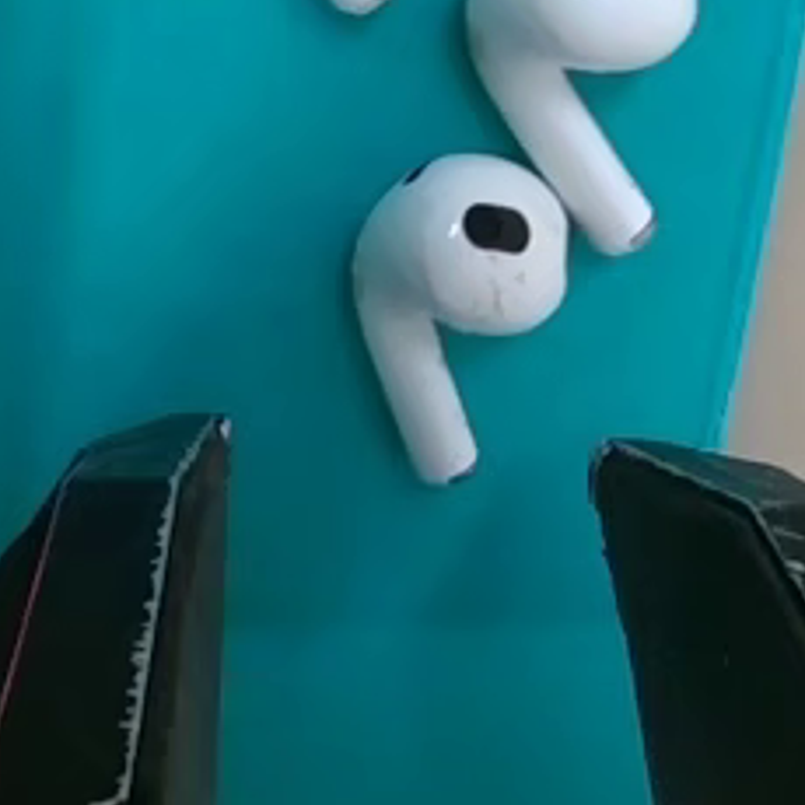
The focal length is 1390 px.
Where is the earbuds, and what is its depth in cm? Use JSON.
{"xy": [446, 267], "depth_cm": 10.6}
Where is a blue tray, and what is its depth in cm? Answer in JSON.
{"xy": [61, 78], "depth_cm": 10.6}
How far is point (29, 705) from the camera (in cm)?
6.6
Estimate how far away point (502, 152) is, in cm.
11.2
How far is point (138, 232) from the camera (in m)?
0.111
